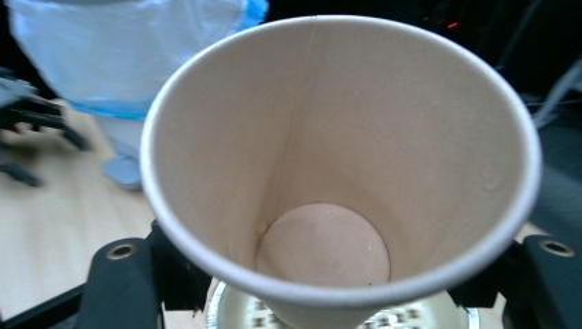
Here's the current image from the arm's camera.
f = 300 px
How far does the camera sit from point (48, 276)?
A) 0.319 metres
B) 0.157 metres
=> A) 0.319 metres
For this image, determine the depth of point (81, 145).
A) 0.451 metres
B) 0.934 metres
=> A) 0.451 metres
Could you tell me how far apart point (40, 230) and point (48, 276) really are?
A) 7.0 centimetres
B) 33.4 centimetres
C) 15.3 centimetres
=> A) 7.0 centimetres
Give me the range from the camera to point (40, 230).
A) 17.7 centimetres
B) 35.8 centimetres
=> B) 35.8 centimetres
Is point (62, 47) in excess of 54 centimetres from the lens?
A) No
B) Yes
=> A) No
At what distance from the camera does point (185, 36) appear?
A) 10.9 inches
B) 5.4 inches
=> A) 10.9 inches
